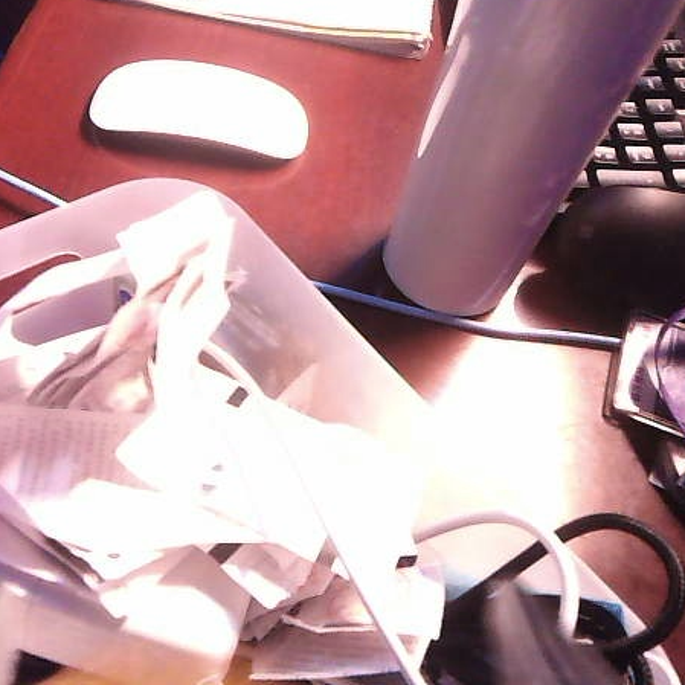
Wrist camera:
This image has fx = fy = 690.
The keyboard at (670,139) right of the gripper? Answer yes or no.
yes
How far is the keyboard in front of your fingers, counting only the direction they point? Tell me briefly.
Roughly 31.1 centimetres.
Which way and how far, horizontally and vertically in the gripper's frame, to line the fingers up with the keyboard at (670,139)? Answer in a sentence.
Move the gripper 19.0 centimetres right and 3.3 centimetres down.
